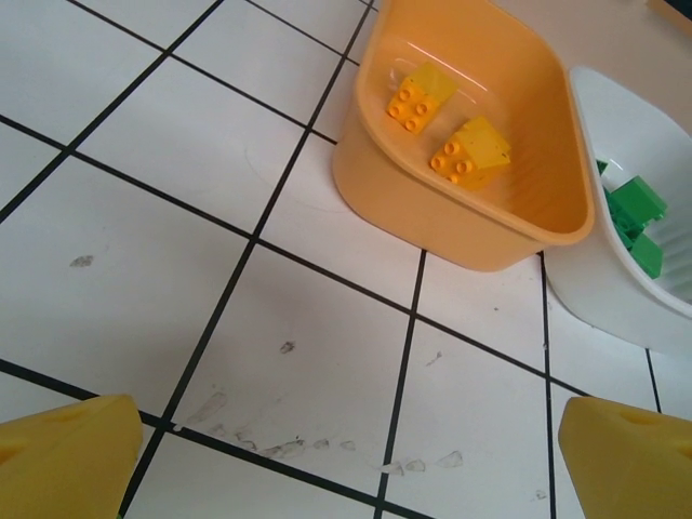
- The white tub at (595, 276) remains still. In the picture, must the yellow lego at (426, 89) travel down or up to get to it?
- down
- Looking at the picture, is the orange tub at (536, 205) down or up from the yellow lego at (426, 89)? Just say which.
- down
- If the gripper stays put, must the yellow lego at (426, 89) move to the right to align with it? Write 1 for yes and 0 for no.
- 0
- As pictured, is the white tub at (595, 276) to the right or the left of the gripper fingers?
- right
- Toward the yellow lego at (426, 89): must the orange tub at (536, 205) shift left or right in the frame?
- left
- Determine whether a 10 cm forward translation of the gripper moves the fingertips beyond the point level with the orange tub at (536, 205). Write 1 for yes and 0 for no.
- 0
